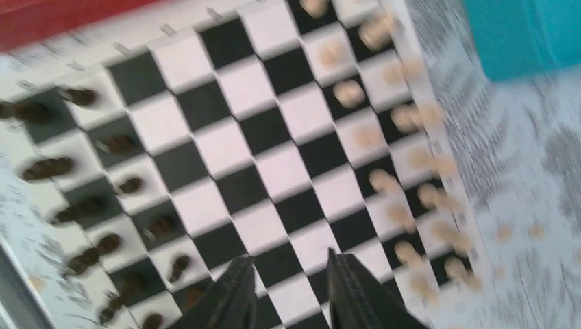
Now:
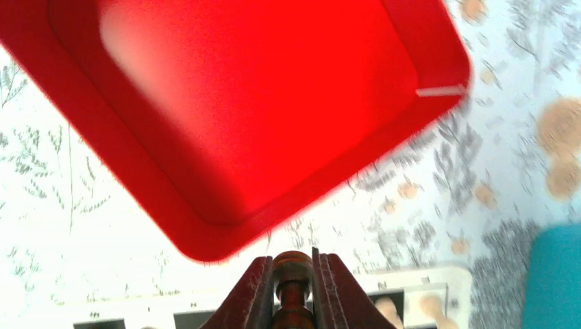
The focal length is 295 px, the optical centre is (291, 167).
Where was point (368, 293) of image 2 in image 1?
out of view
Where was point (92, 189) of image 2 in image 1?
out of view
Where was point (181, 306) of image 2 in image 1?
[110, 55]
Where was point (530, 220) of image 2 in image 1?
out of view
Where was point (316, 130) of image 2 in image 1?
out of view
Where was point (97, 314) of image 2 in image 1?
[29, 86]
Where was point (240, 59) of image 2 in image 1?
out of view
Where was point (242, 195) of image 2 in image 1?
out of view
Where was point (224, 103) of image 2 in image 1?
out of view
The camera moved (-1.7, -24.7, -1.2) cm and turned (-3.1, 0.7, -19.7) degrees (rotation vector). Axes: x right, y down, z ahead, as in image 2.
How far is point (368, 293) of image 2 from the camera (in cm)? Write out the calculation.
In image 1: out of view, so can't triangulate
Estimated depth ≈ 23.8 cm
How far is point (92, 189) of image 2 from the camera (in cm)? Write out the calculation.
In image 1: out of view, so can't triangulate
Estimated depth ≈ 20.2 cm
